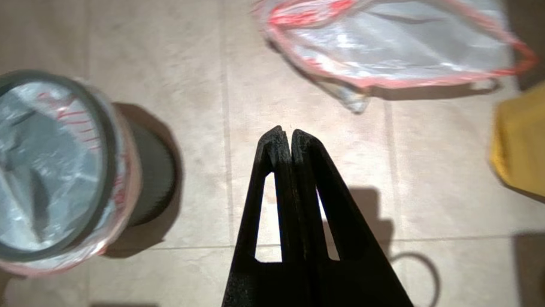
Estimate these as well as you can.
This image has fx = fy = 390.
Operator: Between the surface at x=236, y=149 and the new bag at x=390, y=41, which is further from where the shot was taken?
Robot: surface at x=236, y=149
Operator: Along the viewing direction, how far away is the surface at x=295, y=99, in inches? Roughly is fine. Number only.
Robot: 29
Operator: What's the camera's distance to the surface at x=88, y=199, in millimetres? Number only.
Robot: 573
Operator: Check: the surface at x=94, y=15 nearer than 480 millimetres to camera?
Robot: No.
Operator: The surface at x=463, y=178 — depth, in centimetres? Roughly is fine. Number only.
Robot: 67
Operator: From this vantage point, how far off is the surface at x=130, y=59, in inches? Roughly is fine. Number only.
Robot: 31
